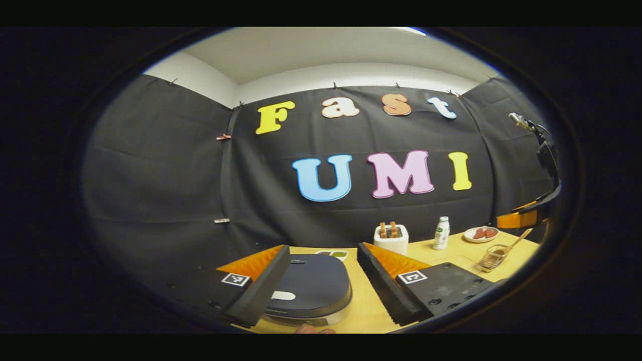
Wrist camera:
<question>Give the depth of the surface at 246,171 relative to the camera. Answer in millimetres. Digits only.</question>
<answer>929</answer>
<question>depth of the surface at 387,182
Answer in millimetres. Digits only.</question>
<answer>800</answer>
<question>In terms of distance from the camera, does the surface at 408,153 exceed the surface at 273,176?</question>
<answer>No.</answer>
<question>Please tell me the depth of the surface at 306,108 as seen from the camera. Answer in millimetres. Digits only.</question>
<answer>924</answer>
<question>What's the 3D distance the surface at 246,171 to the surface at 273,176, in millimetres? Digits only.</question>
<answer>198</answer>
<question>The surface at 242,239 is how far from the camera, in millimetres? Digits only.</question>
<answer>893</answer>
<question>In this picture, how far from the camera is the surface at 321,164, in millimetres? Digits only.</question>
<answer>869</answer>
